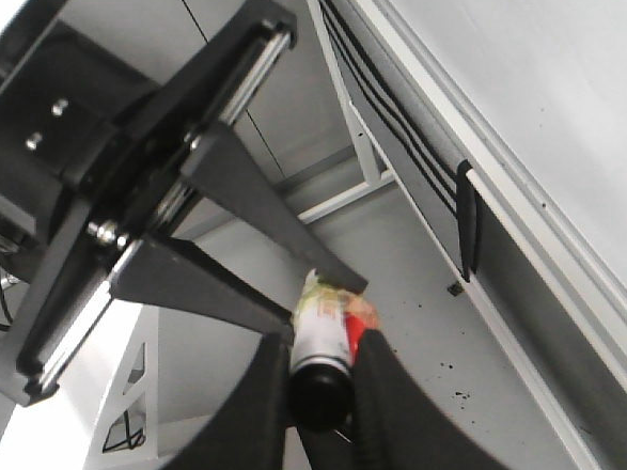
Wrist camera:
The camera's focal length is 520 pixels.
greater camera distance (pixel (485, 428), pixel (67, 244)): pixel (485, 428)
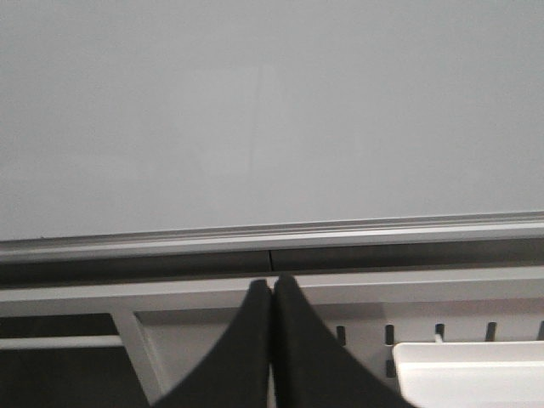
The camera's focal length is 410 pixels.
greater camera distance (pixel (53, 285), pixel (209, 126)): pixel (53, 285)
